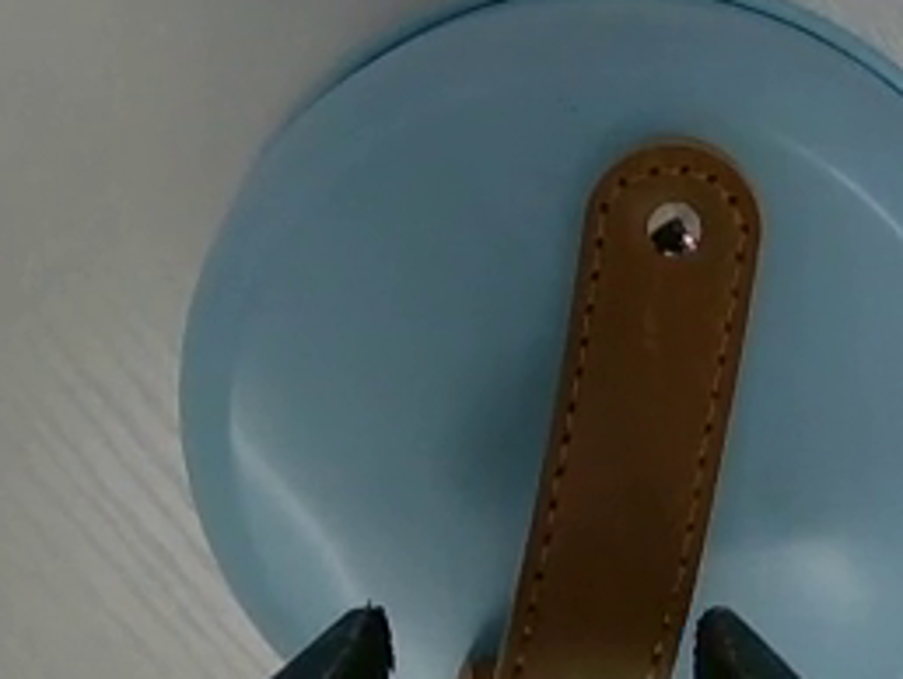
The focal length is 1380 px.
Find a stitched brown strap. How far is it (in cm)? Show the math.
Pixel: (624, 449)
Endpoints: (551, 441), (716, 486)
Apparent size = sqrt((716 - 551)^2 + (486 - 441)^2) = 171 px
Real size: about 1.9 cm
Depth = focal length * real size / apparent size = 1380 * 1.9 / 171 = 15.3 cm
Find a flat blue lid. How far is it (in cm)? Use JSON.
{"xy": [358, 397], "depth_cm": 16.3}
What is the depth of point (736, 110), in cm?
14.5
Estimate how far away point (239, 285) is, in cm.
16.3
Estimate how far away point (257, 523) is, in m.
0.17
